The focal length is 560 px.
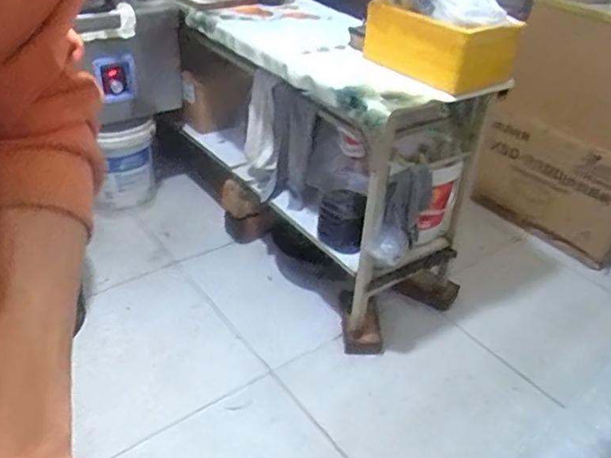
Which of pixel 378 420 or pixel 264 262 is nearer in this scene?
pixel 378 420

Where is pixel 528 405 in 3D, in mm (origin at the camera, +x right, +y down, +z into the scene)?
(642, 509, 1618)

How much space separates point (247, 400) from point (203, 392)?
0.423 feet

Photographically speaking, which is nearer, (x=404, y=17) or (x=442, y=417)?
(x=404, y=17)

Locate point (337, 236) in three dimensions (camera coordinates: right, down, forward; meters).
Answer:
(0.094, 0.022, 1.652)

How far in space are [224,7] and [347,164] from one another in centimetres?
76.0

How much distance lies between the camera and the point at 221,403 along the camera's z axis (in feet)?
5.04

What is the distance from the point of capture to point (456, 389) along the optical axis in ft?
5.44

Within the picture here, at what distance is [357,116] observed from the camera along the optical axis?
1.30m

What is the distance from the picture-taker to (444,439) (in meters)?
1.52

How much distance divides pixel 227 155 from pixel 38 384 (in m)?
1.86

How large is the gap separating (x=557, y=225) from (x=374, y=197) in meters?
1.41

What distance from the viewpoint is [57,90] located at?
32.8 cm

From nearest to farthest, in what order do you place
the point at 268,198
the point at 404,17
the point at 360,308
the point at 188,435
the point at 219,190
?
1. the point at 404,17
2. the point at 188,435
3. the point at 360,308
4. the point at 268,198
5. the point at 219,190

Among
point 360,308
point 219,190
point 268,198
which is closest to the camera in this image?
point 360,308

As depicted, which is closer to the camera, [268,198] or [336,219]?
[336,219]

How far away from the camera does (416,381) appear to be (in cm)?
168.2

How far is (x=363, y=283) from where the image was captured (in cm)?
156.6

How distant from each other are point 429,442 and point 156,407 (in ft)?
2.42

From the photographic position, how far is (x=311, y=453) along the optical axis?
1436mm

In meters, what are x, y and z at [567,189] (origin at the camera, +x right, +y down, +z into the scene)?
(1.122, -0.169, 2.394)

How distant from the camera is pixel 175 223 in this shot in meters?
2.31

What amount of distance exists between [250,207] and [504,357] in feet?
3.23
